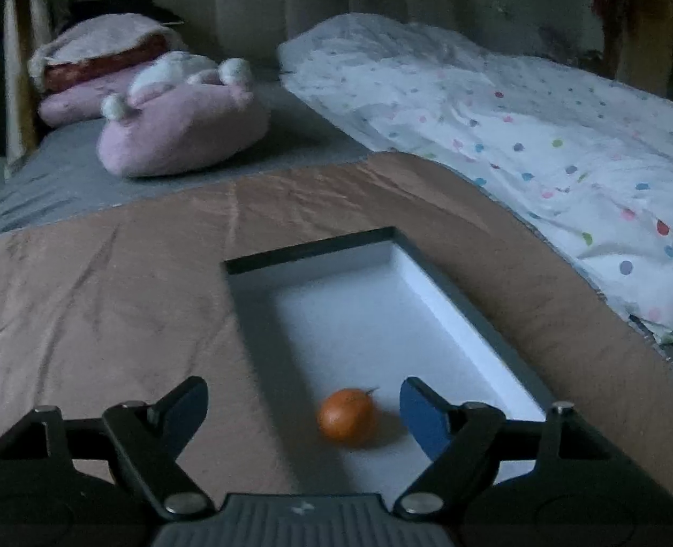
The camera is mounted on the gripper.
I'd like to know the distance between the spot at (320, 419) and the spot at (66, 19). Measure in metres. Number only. 1.714
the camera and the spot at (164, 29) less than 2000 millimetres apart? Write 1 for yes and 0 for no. 1
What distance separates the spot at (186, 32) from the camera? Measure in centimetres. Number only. 143.8
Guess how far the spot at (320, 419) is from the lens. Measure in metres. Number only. 0.243
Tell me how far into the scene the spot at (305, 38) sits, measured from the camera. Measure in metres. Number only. 1.363
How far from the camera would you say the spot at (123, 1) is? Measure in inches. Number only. 47.8
